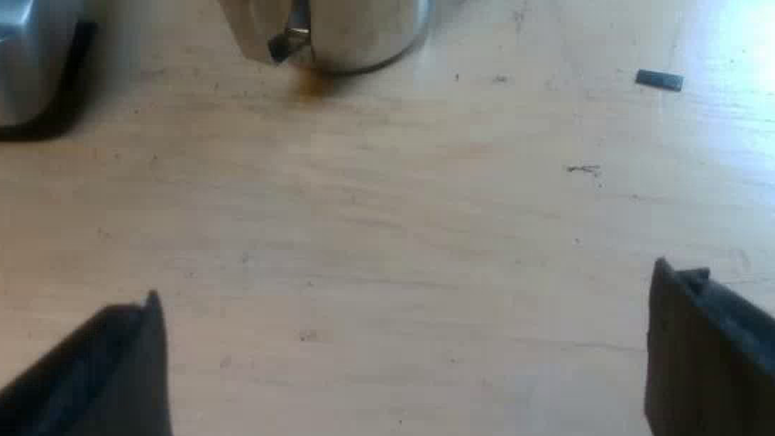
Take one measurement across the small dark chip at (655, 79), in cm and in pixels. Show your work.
Actual size ≈ 1.8 cm
Opposite edges: (635, 76), (681, 83)
Size in pixels = sqrt((681 - 635)^2 + (83 - 76)^2) = 47 px
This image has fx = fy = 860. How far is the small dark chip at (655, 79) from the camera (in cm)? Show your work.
Depth = focal length * actual size / size in pixels = 860 * 1.8 / 47 = 32.9 cm
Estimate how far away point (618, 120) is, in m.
0.331
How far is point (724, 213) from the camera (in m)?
0.306
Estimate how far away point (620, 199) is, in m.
0.310
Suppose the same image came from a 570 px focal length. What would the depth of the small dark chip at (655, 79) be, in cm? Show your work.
Depth = focal length * actual size / size in pixels = 570 * 1.8 / 47 = 21.8 cm
